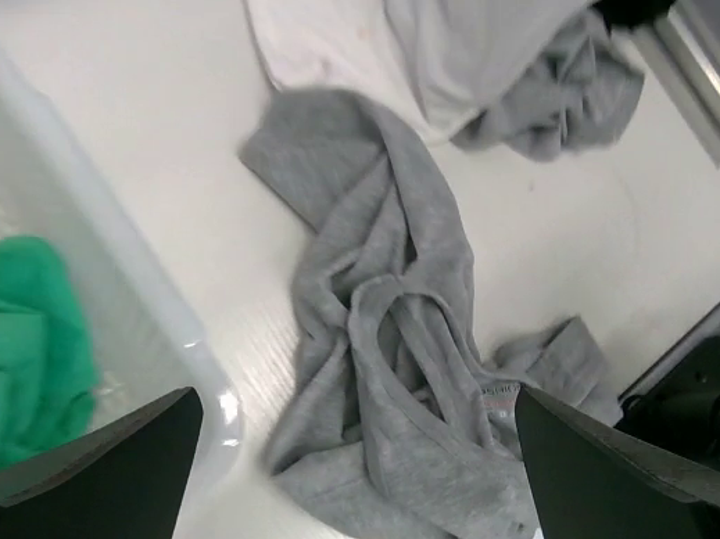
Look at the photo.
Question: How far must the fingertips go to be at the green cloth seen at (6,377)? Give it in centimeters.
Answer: about 21.4 cm

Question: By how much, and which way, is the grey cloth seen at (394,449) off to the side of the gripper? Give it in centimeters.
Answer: right by 2.1 cm

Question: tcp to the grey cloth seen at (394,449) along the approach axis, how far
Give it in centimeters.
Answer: about 7.5 cm

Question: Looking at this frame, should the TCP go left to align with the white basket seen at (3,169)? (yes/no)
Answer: yes

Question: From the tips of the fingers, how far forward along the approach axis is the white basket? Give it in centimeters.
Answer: about 19.2 cm

